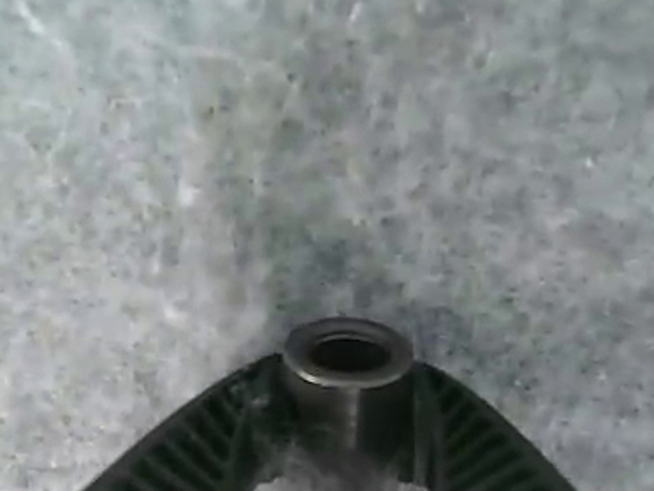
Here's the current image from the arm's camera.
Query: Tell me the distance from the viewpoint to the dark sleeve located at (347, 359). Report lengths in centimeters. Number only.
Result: 11.9
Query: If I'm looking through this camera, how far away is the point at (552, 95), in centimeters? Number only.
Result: 11.7
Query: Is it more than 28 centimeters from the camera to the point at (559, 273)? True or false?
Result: False
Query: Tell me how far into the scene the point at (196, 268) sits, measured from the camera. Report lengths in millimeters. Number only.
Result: 129
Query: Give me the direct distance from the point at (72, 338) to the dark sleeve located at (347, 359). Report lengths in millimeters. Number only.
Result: 47
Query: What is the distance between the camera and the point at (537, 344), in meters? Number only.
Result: 0.124
